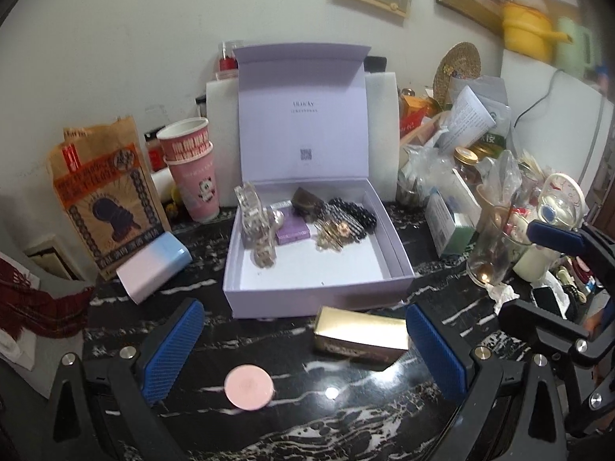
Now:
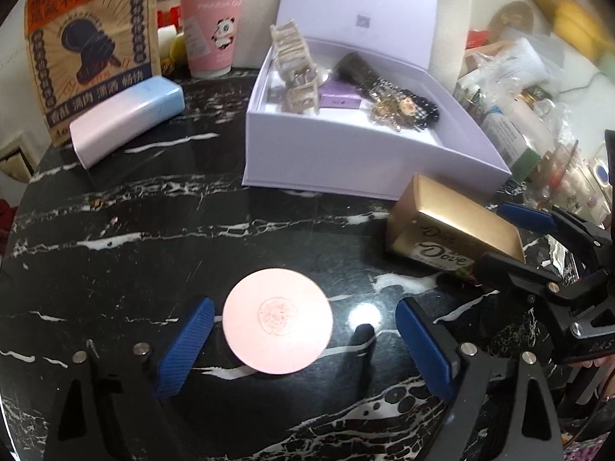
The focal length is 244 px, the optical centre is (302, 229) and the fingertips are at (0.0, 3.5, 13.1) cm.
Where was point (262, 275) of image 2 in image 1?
[241, 368]
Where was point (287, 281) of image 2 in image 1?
[252, 370]
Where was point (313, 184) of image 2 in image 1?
[271, 315]
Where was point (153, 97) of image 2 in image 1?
[171, 257]
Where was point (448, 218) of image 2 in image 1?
[339, 333]
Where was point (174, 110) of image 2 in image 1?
[186, 263]
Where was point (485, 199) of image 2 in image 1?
[399, 297]
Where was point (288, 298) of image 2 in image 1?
[252, 378]
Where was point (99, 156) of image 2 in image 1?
[145, 297]
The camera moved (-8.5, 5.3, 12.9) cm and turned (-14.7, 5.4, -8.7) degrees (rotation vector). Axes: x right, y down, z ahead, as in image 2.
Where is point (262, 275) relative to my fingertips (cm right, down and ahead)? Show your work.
Same point in image 1: (241, 368)
Lens distortion: too large to triangulate
Depth by eye: about 11.4 cm
Right of the camera = (x - centre x) * depth / focal length = (262 - 302) * 11.4 / 244 = -1.9 cm
Down from the camera = (y - centre y) * depth / focal length = (275 - 229) * 11.4 / 244 = 2.1 cm
Offset = (right, down, depth) - fingertips = (-1.9, 2.1, 11.4) - (0.0, 3.5, 13.1) = (-1.9, -1.4, -1.7) cm
Would closing now pinch that exact spot? maybe
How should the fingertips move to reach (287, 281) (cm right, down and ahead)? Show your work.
Same point in image 1: (252, 370)
Lens distortion: too large to triangulate
Depth by eye: about 11.4 cm
Right of the camera = (x - centre x) * depth / focal length = (287 - 302) * 11.4 / 244 = -0.7 cm
Down from the camera = (y - centre y) * depth / focal length = (281 - 229) * 11.4 / 244 = 2.4 cm
Offset = (right, down, depth) - fingertips = (-0.7, 2.4, 11.4) - (0.0, 3.5, 13.1) = (-0.7, -1.1, -1.7) cm
Would closing now pinch that exact spot? maybe
